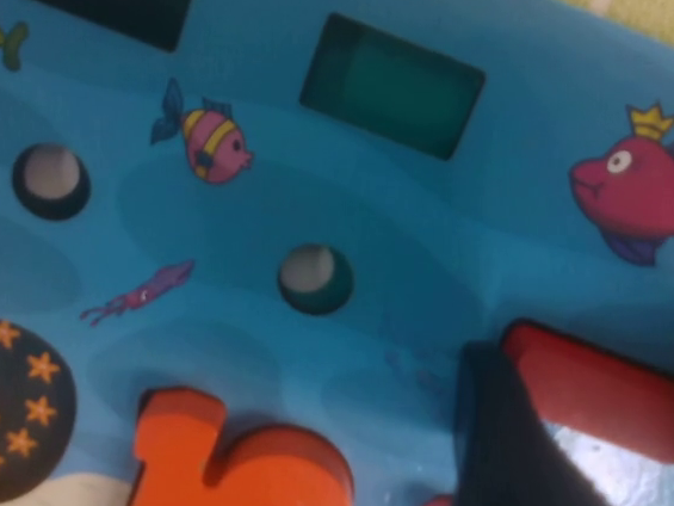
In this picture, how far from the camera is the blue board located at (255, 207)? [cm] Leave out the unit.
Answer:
12.3
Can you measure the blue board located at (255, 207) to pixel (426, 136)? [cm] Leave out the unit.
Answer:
3.1
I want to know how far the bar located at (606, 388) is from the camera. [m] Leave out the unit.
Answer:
0.123
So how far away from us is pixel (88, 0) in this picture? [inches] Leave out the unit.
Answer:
4.5
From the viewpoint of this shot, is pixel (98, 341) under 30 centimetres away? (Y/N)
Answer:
Y
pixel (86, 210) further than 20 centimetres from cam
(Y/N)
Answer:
N
